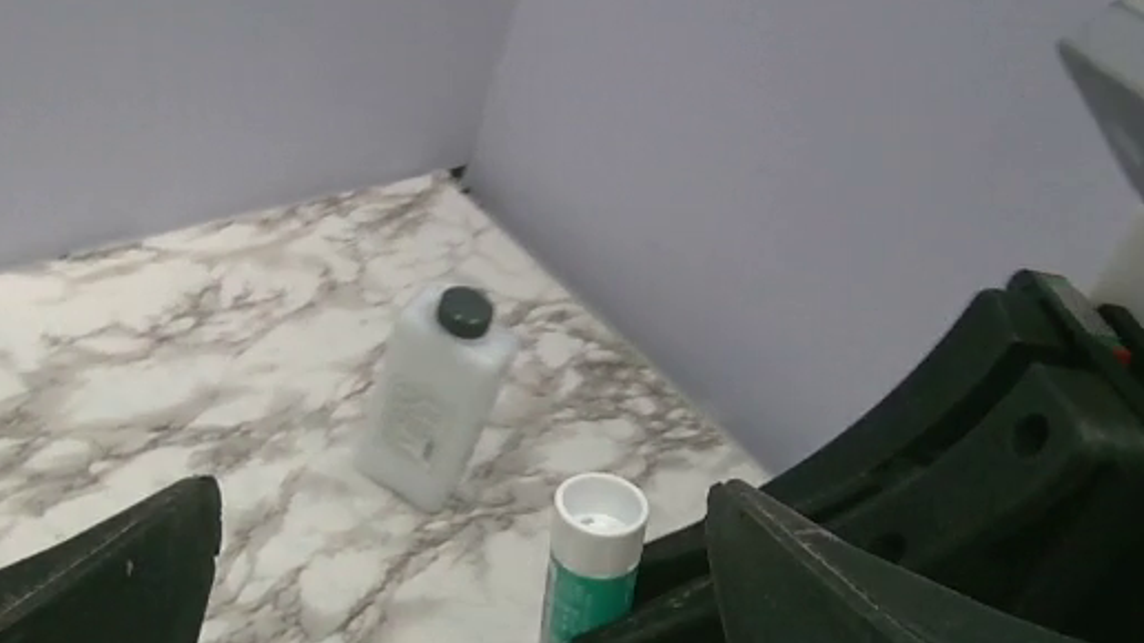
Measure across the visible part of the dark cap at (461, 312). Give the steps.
Real span ~ 3.5 cm
Edges: (437, 312), (493, 312)
Apparent span = 493 - 437 = 56 px
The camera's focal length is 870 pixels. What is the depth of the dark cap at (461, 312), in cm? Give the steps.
Depth = focal length * real span / apparent span = 870 * 3.5 / 56 = 54.4 cm
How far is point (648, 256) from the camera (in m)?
0.86
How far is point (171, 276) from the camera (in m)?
0.74
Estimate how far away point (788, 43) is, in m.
0.69
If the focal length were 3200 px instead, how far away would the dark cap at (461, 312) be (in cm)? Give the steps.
Depth = focal length * real span / apparent span = 3200 * 3.5 / 56 = 200.0 cm
